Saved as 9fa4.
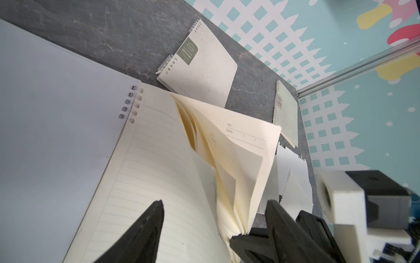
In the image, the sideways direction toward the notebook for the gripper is left.
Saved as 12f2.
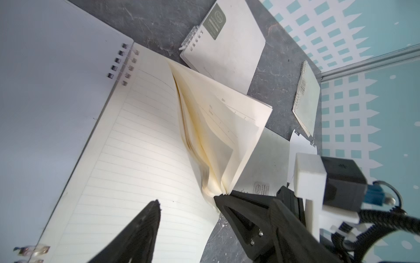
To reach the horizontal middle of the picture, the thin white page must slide right.
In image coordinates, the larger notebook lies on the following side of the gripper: left.
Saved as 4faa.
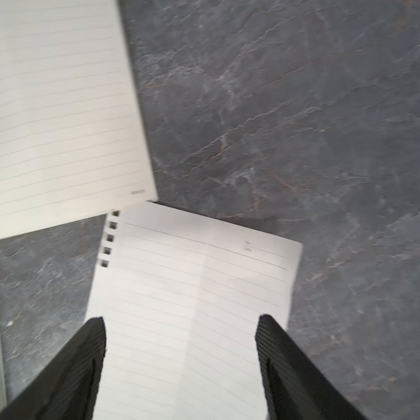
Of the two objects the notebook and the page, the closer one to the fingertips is the notebook.
